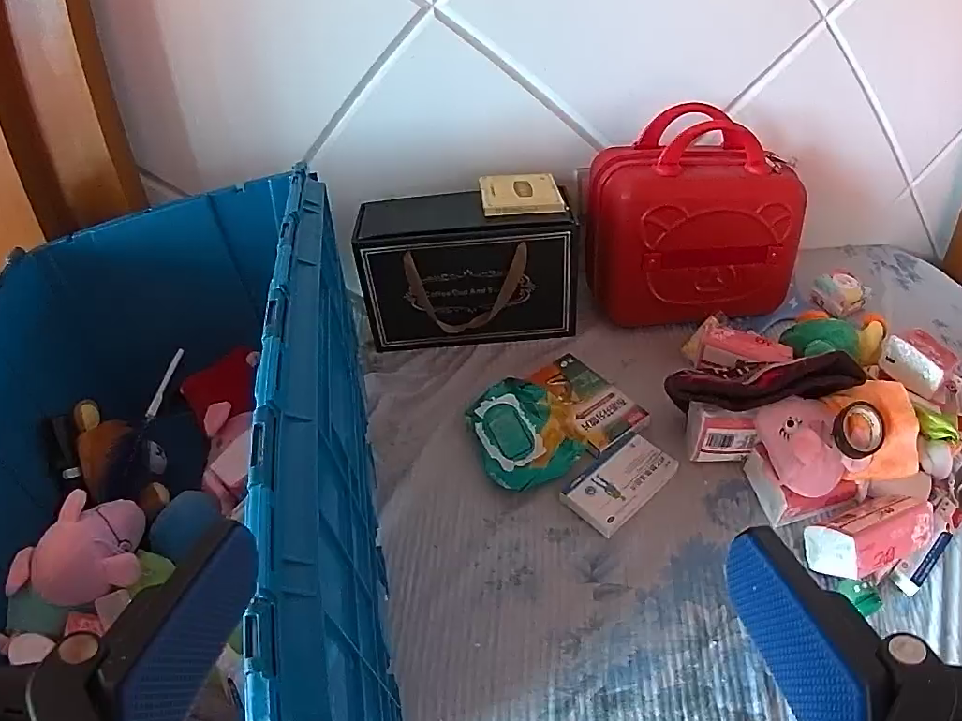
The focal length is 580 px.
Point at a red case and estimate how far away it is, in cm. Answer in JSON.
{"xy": [699, 237], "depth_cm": 69.1}
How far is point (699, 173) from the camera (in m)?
0.663
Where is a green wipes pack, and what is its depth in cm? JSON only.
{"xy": [510, 431], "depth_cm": 63.9}
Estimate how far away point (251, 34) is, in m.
0.608
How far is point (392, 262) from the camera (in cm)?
69.9
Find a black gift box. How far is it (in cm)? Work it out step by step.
Pixel: (466, 282)
Edges: (357, 271), (577, 253)
Span in the image = √((577 - 357)² + (271 - 253)²) = 221 px
Actual span ≈ 27.7 cm
Distance = focal length × actual span / span in the image = 580 × 27.7 / 221 = 72.7 cm
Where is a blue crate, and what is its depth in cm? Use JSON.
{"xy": [321, 440], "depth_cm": 33.1}
